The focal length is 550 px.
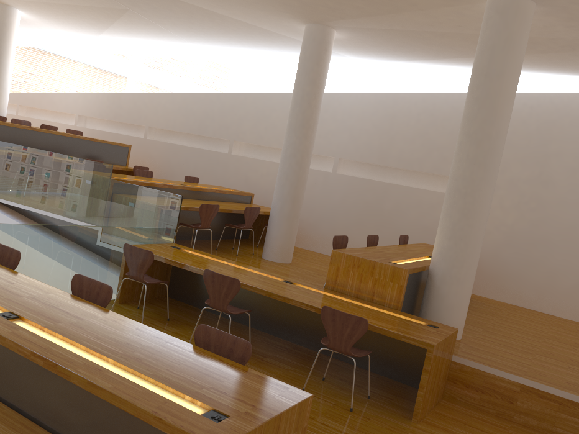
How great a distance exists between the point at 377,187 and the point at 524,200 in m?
2.19

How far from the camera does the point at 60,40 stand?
41.3ft

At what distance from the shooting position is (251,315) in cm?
562

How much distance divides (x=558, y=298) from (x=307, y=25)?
16.6ft

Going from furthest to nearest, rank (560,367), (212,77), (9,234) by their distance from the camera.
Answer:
1. (212,77)
2. (560,367)
3. (9,234)

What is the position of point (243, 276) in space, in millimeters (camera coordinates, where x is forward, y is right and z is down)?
(5089, -429, 552)

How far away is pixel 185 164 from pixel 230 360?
27.4 feet

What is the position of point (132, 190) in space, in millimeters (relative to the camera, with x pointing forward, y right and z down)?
(6461, -1857, -308)

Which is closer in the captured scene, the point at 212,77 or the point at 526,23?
the point at 526,23

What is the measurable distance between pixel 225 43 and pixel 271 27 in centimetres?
177

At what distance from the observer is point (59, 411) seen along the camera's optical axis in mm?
2435

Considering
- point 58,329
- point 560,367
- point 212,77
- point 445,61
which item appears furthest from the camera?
point 212,77

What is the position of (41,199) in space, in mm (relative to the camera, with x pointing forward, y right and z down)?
(7092, -3222, -226)

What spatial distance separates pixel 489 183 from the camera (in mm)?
5084

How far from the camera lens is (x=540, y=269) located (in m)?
7.72

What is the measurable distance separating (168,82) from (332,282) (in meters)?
7.49

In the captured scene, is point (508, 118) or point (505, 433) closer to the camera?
point (505, 433)

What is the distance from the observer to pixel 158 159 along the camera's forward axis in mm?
11204

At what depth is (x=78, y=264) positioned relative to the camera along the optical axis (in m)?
5.21

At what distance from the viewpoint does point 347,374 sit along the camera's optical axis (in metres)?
4.81

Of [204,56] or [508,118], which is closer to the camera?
[508,118]

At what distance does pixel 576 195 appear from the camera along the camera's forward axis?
7.52 meters

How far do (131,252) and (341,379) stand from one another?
7.28 ft
